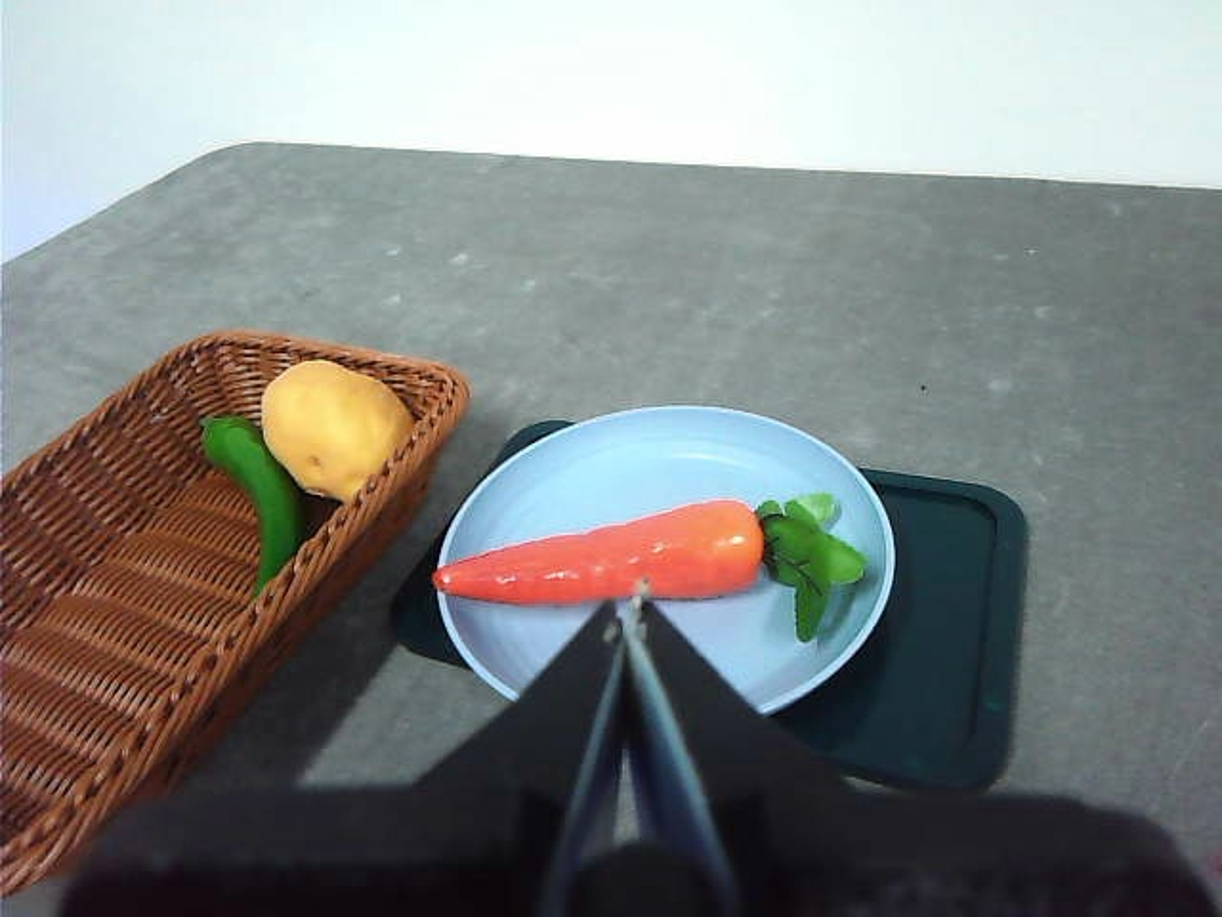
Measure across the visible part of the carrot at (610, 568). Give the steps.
True size ≈ 12.6 cm
Opposite edges: (466, 597), (762, 538)
Size in the image = √((762 - 466)² + (597 - 538)²) = 302 px
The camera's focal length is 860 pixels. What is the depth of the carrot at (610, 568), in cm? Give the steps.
Depth = focal length · true size / size in the image = 860 · 12.6 / 302 = 35.9 cm
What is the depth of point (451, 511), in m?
0.46
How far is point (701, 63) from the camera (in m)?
0.72
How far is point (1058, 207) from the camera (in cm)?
63.4
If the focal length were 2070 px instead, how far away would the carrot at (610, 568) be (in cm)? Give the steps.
Depth = focal length · true size / size in the image = 2070 · 12.6 / 302 = 86.4 cm
